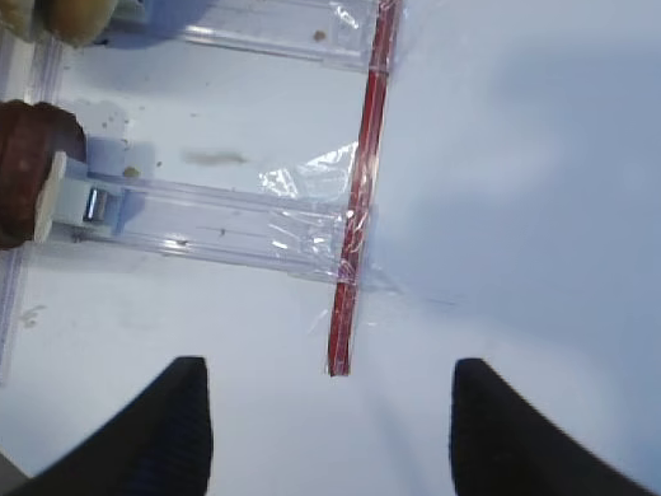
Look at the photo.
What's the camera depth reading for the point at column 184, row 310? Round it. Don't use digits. Thirty-one centimetres.
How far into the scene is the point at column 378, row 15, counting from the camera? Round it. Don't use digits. Thirty-one centimetres.
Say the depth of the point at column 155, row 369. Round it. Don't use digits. Thirty-one centimetres.
